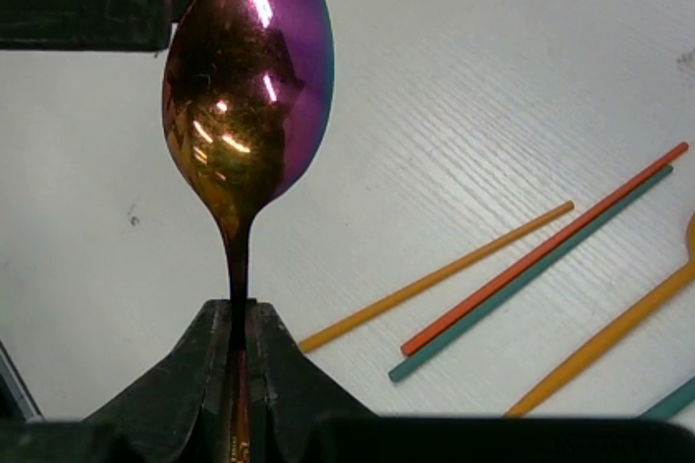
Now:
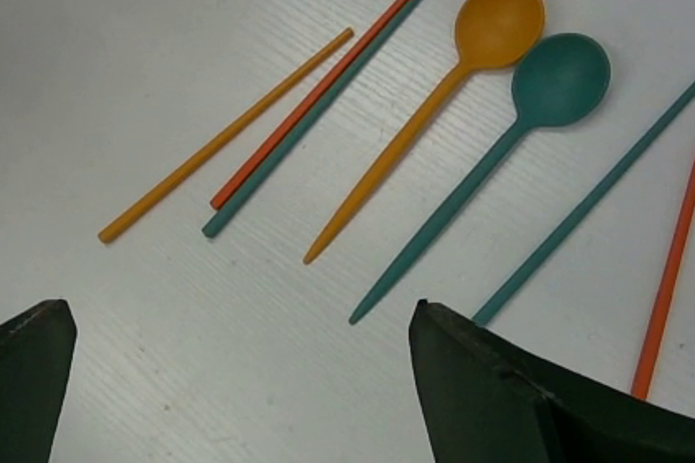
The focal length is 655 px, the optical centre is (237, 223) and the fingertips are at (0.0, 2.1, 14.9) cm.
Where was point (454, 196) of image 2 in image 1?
[670, 399]
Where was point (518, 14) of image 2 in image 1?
out of view
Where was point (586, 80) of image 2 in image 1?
out of view
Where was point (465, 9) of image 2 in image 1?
out of view
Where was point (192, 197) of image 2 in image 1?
[381, 337]
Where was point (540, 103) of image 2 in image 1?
out of view
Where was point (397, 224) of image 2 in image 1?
[602, 410]
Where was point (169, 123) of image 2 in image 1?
[366, 257]
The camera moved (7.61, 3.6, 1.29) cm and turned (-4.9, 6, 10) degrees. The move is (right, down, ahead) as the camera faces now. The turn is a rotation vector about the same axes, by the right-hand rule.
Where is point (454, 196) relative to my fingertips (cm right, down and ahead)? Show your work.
Same point in image 1: (670, 399)
Lens distortion: small
With the camera's turn undone = (670, 399) rotated by (4.9, -6, -10) degrees = (590, 266)
Parallax in x = 590 − 454 = 136 px
Pixels from centre = 590 − 237 = 353 px
Depth = (focal length × move right − pixels from centre × move ahead) ÷ parallax = (655 × 7.61 − 353 × 1.29) ÷ 136 = (4984.55 − 455.37) ÷ 136 = 4529.18 ÷ 136 = 33.3 cm
Right of the camera = (x − centre x) × depth ÷ focal length = (454 − 237) × 33.3 ÷ 655 = 11.0 cm
Down from the camera = (y − centre y) × depth ÷ focal length = (196 − 223) × 33.3 ÷ 655 = -1.4 cm
From the fingertips = (right, down, depth) − fingertips = (11.0, -1.4, 33.3) − (0.0, 2.1, 14.9) = (11.0, -3.5, 18.4) cm
Is that point where the fingertips would close? no
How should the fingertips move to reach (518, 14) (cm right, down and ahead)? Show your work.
Same point in image 1: out of view, so can't triangulate
Estimated depth ≈ 31.6 cm
Right of the camera ≈ 13.7 cm
Down from the camera ≈ -10.2 cm
From the fingertips = (right, down, depth) − fingertips = (13.7, -10.2, 31.6) − (0.0, 2.1, 14.9) = (13.7, -12.3, 16.7) cm
Is that point where the fingertips would close? no
